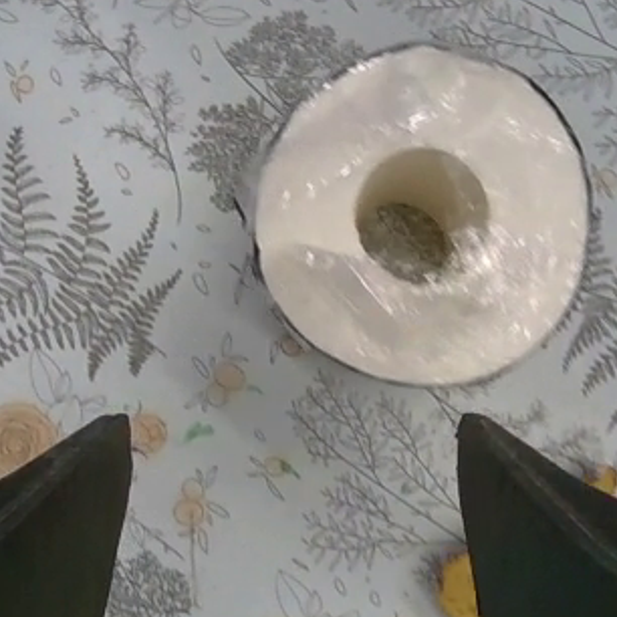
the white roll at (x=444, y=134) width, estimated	0.098 m
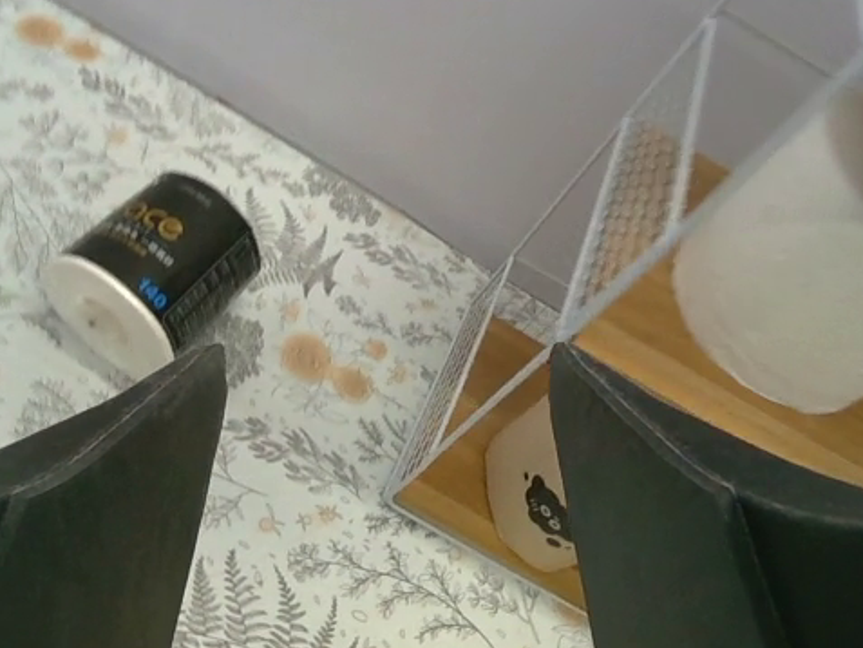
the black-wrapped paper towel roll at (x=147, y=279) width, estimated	0.092 m
